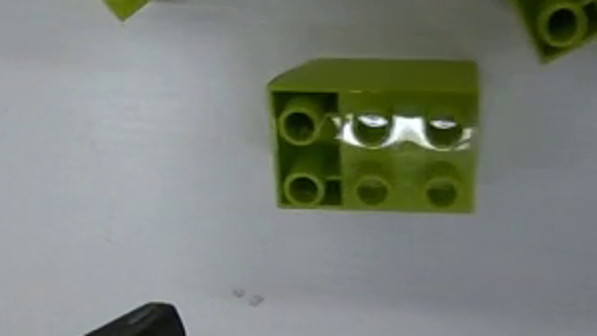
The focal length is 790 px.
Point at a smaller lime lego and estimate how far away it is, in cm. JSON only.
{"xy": [376, 133], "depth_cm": 17.8}
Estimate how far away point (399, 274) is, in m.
0.221
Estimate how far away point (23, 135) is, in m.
0.201
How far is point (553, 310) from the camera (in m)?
0.226
